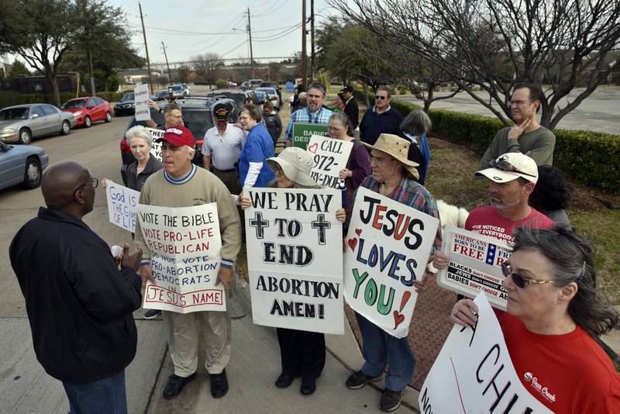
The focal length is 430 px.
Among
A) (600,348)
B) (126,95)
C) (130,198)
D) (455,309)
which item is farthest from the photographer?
(126,95)

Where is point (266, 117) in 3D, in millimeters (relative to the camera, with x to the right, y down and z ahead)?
(-1048, -2180, 10438)

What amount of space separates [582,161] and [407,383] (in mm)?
6685

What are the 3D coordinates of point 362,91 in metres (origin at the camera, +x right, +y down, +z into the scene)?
(4.36, -9.59, 35.72)

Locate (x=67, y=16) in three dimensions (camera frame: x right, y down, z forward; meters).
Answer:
(-16.37, -12.82, 28.88)

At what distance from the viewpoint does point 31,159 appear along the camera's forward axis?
33.4 feet

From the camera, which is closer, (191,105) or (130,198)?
(130,198)

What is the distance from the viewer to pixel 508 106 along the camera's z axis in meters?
7.46

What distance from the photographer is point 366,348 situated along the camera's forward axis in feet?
11.3

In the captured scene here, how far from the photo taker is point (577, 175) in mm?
8094

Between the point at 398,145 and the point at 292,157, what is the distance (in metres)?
0.78

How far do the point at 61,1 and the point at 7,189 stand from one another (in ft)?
79.0

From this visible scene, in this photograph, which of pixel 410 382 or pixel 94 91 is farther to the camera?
pixel 94 91

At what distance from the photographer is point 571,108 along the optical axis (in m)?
6.95

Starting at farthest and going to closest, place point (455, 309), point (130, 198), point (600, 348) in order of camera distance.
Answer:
1. point (130, 198)
2. point (455, 309)
3. point (600, 348)

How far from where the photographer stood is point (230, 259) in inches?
129

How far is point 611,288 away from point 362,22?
5.22 metres

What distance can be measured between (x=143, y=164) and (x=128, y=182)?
1.15 ft

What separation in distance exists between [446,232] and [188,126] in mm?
7654

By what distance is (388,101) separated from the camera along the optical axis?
258 inches

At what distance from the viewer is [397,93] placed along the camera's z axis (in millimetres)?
52250

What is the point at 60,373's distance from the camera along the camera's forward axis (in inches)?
89.6

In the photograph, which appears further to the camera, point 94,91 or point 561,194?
point 94,91
